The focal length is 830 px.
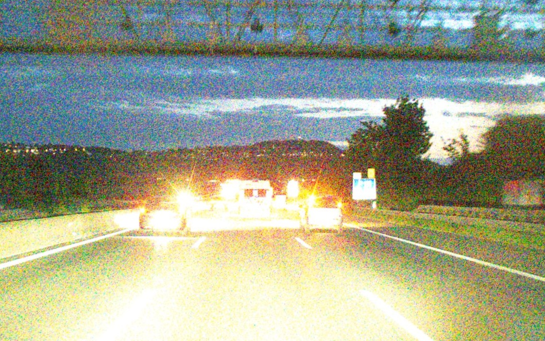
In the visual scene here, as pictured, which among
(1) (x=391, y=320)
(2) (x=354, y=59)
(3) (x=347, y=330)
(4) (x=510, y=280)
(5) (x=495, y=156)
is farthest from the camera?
(5) (x=495, y=156)

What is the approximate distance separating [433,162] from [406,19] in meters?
57.0

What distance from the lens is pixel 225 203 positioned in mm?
79170

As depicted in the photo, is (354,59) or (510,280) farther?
(354,59)

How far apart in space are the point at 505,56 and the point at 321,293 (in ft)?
39.9

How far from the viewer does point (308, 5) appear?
22605 millimetres

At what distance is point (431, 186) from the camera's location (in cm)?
6648

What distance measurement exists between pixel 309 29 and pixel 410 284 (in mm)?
9358

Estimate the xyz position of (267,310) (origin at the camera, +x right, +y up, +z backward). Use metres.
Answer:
(-0.07, -1.82, -11.32)

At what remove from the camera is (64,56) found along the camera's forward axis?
2364 centimetres

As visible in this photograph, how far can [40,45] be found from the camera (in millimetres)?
22628

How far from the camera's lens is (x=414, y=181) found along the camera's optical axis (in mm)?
76599

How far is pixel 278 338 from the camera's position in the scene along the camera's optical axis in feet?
29.6

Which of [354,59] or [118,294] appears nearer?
[118,294]

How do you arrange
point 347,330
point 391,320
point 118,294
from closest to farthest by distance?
point 347,330, point 391,320, point 118,294

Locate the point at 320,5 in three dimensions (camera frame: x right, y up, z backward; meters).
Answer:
(1.29, 4.25, -22.65)

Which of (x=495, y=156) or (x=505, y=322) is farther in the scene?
(x=495, y=156)

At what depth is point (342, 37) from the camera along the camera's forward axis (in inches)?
889

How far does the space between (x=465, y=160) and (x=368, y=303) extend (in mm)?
49763

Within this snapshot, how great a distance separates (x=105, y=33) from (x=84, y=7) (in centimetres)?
97

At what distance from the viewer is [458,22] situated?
79.6 ft

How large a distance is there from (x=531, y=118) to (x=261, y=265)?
3397cm

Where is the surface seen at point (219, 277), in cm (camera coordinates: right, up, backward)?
(-103, -197, -1593)
